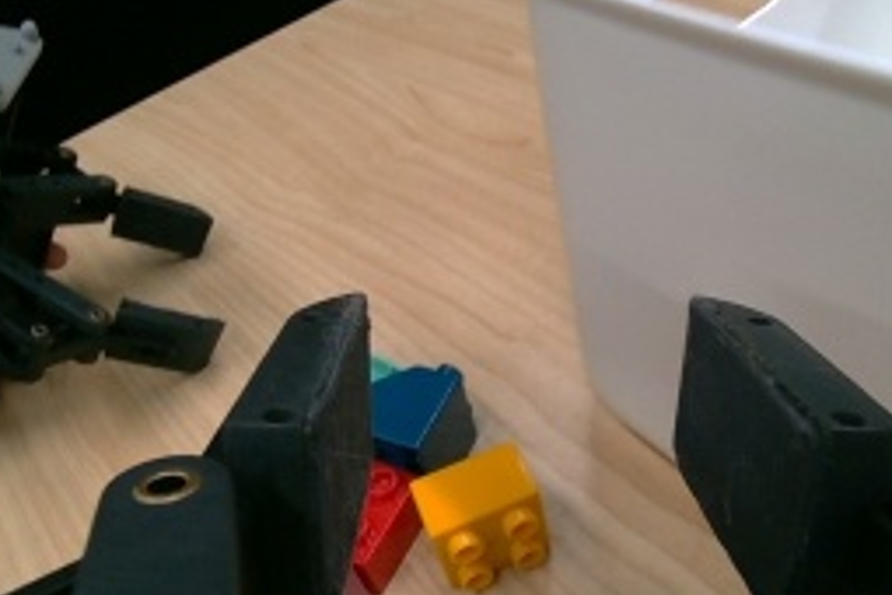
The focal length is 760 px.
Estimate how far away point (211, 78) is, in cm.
49.4
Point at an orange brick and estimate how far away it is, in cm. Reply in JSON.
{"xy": [480, 519], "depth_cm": 19.9}
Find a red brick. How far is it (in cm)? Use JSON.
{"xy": [383, 523], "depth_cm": 21.8}
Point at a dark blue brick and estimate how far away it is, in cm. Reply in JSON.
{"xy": [421, 414], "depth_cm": 22.6}
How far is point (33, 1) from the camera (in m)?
0.686
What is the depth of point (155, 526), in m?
0.064
